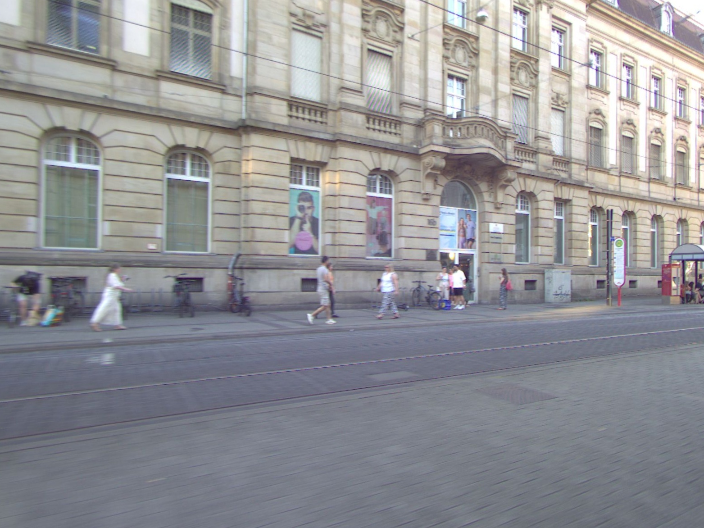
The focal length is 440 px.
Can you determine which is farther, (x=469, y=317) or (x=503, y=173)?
(x=503, y=173)

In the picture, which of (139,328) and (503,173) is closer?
(139,328)

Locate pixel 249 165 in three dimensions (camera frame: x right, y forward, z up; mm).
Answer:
(-3597, 15786, 3322)

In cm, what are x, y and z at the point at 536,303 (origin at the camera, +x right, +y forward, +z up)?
(798, 1885, -164)

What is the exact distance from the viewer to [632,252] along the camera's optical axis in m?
28.4

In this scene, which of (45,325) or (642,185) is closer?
(45,325)

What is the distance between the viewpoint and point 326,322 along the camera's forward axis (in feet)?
37.3

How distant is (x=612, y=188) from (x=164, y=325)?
26.8 meters

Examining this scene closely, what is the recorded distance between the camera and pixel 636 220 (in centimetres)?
2846

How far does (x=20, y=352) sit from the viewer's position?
7.79 metres

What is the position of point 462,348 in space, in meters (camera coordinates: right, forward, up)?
(2.04, 8.08, -1.49)

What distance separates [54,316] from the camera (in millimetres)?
11353

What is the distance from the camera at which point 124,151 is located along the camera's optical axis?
14530 millimetres

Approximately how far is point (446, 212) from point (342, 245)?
19.1ft

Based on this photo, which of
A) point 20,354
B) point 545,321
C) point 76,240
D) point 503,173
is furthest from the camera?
point 503,173

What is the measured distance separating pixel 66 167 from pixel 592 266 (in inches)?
1034

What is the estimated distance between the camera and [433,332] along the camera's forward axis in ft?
33.6

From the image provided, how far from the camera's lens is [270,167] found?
16090 millimetres

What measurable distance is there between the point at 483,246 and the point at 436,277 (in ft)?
11.4

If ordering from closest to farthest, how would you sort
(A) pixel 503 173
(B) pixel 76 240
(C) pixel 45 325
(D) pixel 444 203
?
(C) pixel 45 325
(B) pixel 76 240
(A) pixel 503 173
(D) pixel 444 203

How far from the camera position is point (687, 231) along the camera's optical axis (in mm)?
31591

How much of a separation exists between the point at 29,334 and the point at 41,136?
752 centimetres

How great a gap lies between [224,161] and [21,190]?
589cm
